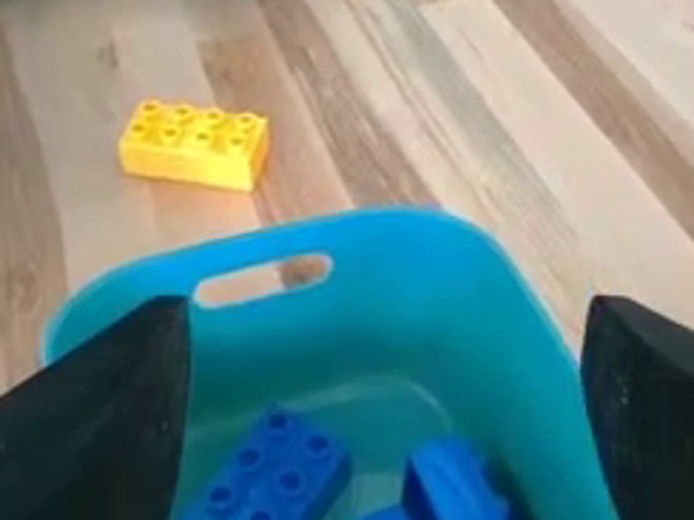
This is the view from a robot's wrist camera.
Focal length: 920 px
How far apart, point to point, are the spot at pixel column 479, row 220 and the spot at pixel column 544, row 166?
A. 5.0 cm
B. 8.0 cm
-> A
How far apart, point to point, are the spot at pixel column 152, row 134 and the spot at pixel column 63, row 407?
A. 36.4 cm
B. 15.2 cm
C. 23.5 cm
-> A
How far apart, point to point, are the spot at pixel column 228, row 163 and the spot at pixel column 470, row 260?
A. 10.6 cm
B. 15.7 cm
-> B
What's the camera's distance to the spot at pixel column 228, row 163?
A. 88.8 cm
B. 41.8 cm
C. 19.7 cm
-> B
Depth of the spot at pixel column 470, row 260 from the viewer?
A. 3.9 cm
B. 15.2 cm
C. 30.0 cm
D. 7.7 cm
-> C
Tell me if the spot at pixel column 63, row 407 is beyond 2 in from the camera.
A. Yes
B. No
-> A
